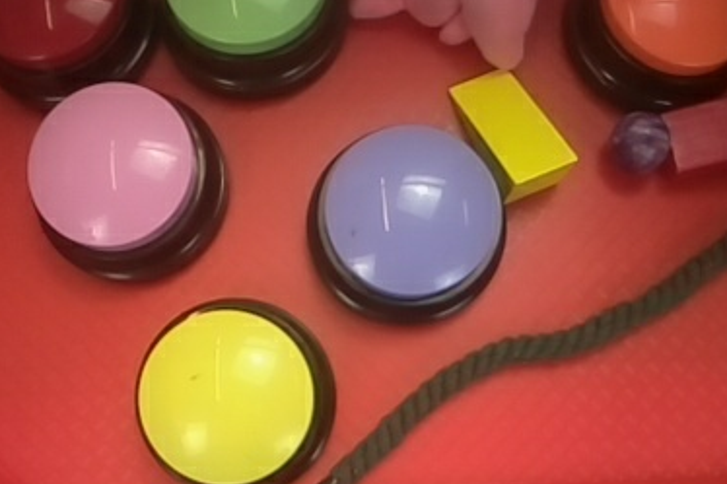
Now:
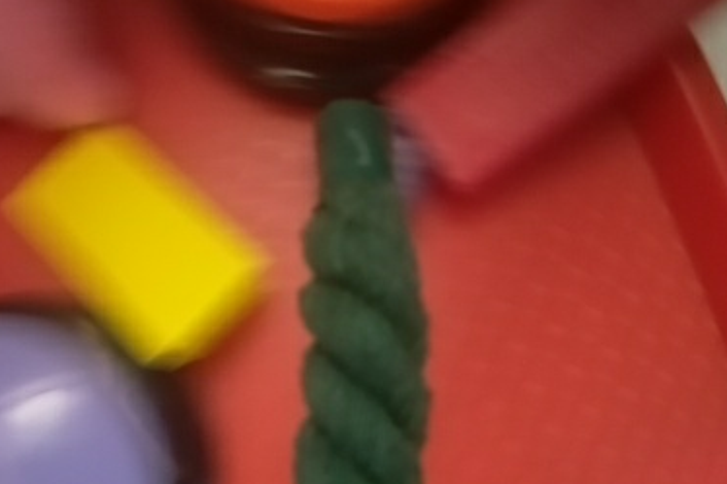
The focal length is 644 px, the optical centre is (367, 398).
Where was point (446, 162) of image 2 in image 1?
[676, 156]
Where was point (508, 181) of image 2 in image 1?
[699, 183]
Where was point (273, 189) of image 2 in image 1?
[580, 139]
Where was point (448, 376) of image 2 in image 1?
[632, 267]
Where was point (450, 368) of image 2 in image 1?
[634, 263]
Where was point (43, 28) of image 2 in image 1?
[523, 17]
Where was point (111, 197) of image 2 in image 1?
[513, 107]
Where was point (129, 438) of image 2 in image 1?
[493, 212]
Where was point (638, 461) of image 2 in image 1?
[713, 354]
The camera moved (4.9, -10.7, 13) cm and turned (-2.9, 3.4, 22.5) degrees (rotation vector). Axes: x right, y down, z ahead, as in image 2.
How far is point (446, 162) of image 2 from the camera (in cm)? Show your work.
Match in image 1: (676, 156)
Lens distortion: too large to triangulate
Depth by eye ~ 14.1 cm
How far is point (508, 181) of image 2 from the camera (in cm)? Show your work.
Match in image 1: (699, 183)
Lens distortion: too large to triangulate
Depth by eye ~ 16.3 cm
